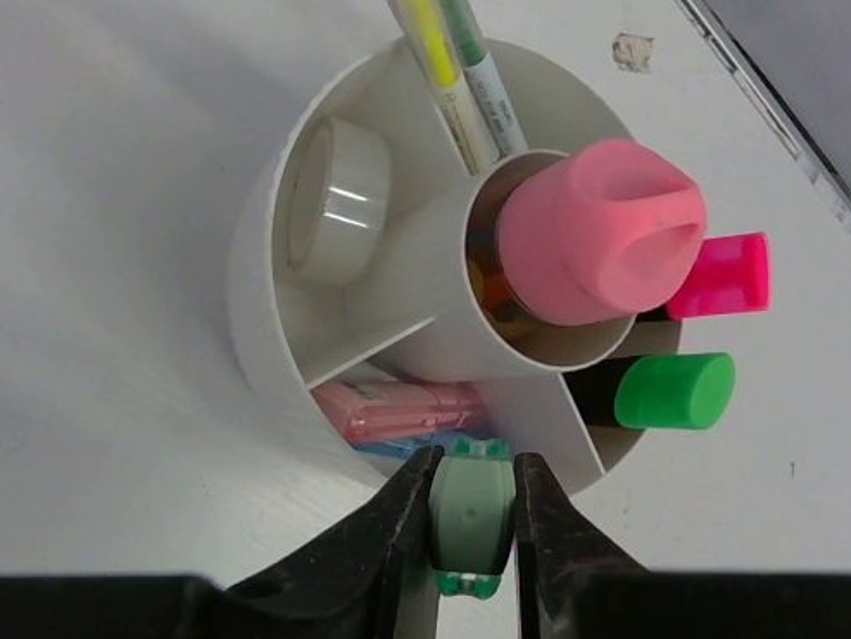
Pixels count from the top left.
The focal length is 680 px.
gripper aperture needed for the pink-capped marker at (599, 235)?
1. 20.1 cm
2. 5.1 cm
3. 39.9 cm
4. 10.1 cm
2
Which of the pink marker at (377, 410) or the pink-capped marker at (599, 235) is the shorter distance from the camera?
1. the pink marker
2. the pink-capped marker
2
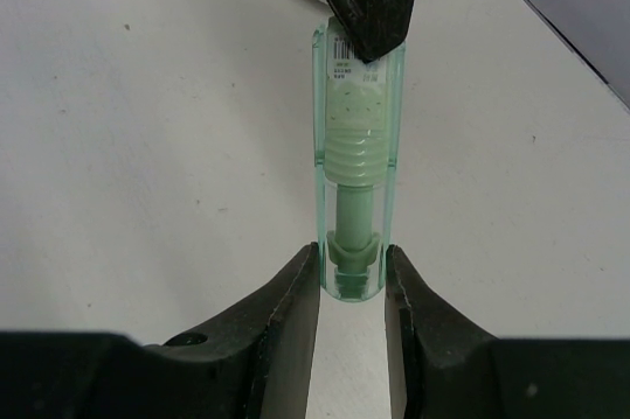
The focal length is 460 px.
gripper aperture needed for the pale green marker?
2.5 cm.
